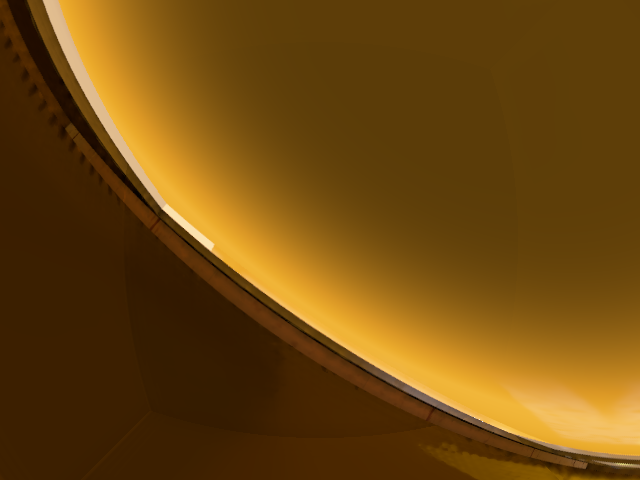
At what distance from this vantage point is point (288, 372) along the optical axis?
6.90 inches

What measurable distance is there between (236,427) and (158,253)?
0.348 m

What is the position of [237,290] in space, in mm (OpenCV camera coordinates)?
(-387, 237, 1123)

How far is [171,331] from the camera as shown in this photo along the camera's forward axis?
7.0cm

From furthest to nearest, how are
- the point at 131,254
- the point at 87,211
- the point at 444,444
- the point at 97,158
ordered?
the point at 97,158
the point at 444,444
the point at 131,254
the point at 87,211

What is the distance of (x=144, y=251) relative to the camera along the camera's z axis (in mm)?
197

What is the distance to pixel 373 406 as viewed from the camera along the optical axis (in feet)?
1.039

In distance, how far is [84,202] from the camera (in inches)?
4.46

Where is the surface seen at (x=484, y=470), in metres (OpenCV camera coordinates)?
(0.123, 0.173, 0.102)

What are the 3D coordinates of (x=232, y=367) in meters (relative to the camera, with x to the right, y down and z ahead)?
(-0.034, 0.049, 0.085)

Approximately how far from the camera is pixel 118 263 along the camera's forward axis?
0.277ft

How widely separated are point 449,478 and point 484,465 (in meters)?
0.145

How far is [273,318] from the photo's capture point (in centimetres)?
110.8

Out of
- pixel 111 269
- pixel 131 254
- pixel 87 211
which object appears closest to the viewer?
pixel 111 269

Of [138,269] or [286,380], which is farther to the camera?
[286,380]

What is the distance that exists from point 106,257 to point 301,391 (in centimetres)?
12.3

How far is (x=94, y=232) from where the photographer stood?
86mm

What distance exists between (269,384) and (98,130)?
0.372m

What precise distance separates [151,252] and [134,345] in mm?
253

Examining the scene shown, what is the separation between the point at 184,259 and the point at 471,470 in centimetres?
128.7

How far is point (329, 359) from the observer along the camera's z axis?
3.552 ft

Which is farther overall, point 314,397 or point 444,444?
point 444,444
